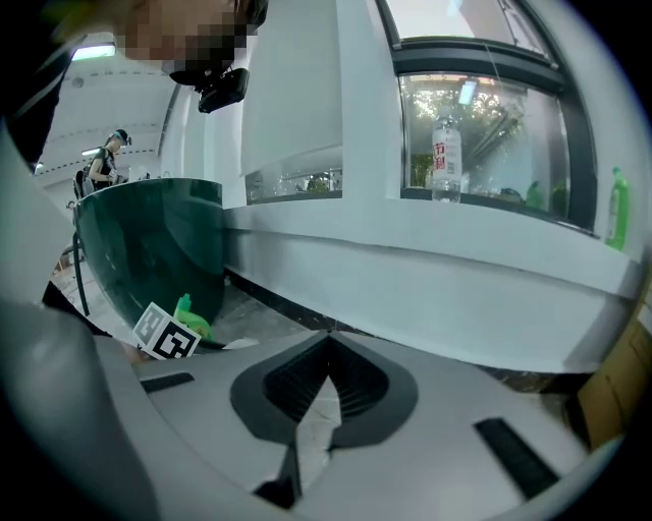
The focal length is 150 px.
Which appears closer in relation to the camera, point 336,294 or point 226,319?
point 336,294

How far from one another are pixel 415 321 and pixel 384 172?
1.037ft

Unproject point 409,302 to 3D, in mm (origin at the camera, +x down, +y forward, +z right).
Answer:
(98, 302, 173)

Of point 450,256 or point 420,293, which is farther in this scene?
point 420,293

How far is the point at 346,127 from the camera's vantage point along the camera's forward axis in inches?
10.38

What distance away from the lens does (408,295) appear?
11.81 inches

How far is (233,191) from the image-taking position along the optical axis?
773 mm

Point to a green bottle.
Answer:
[615,209]

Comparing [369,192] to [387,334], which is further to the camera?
[387,334]

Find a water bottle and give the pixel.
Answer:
(445, 153)

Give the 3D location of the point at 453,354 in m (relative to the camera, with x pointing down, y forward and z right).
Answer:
(0.224, 0.258, 0.288)

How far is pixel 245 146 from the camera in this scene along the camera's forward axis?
0.690 meters

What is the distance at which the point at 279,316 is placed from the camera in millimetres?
558

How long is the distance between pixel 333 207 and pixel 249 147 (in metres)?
0.743

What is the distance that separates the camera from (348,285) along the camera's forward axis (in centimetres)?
37.6

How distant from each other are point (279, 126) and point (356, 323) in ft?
2.687

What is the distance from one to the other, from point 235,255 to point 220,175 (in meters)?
0.467

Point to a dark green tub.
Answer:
(154, 244)

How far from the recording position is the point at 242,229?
56.5 centimetres

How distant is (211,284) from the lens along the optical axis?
486 mm
